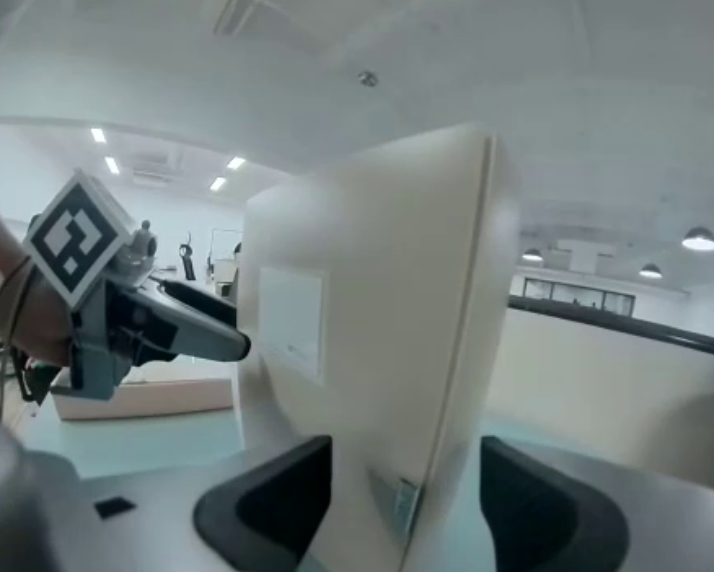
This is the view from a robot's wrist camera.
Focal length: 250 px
Please tell me the depth of point (528,145) as seen from the camera. Give it in m. Tell me briefly.
=> Roughly 2.95 metres from the viewpoint.
So how much further back is point (540,118) than point (220,419), then? Give it in m. Tell me briefly.
=> 2.02 metres farther.
Let me know the depth of point (183,364). Give it in m. Tell me briefly.
=> Somewhere near 0.41 metres.
Tell me the distance between the camera and point (509,334). Give it in m. Tell me briefly.
=> 0.46 metres.
Checking: how far is point (220,419) from point (183,364)? Give it in m. Tell me briefly.
=> About 0.13 metres, straight-line.
